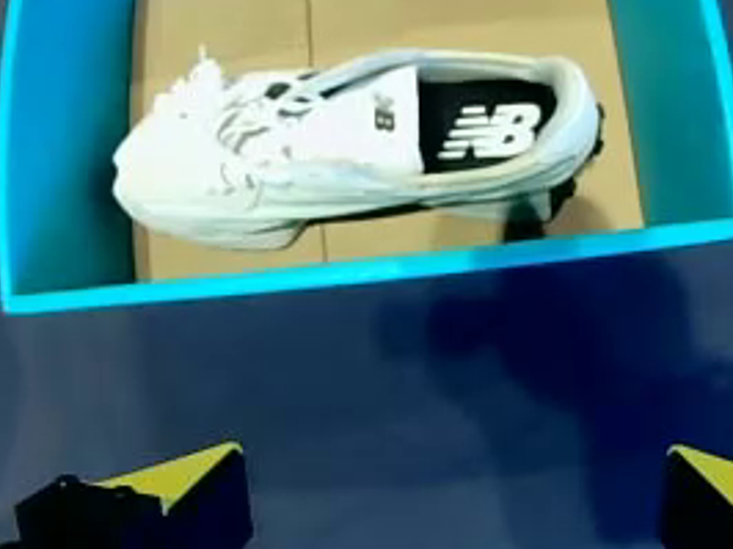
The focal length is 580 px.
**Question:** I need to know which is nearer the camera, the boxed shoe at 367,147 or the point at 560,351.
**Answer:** the boxed shoe at 367,147

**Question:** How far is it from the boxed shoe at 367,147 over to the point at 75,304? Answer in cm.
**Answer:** 16.3 centimeters

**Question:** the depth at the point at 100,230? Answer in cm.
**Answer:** 36.4 centimeters

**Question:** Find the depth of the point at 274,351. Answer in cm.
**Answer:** 39.0 centimeters

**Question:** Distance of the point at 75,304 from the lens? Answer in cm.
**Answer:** 26.2 centimeters

